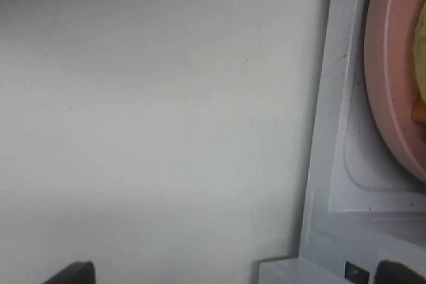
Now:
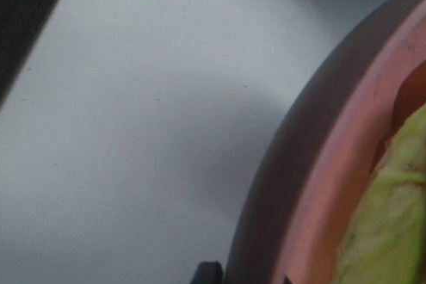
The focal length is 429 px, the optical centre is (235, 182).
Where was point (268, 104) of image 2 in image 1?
[1, 188]
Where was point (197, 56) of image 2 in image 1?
out of view
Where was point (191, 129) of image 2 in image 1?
out of view
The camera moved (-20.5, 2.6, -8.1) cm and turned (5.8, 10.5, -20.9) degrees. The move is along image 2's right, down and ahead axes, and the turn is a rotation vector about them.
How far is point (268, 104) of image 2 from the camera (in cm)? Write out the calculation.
Match in image 1: (1, 188)
Lens distortion: small
Without the rotation = (1, 188) rotated by (-5.8, -10.5, 20.9) degrees = (-103, 124)
Shift in x = -103 - 268 = -371 px
Pixels from centre = -103 - 235 = -338 px
Depth = (focal length * move right - pixels from centre * move ahead) / shift = (429 * (-20.5) - (-338) * (-8.1)) / (-371) = (-8794.5 - 2737.8) / (-371) = -11532.3 / (-371) = 31.1 cm
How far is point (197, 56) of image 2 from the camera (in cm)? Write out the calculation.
Match in image 1: out of view, so can't triangulate
Estimated depth ~ 27.6 cm
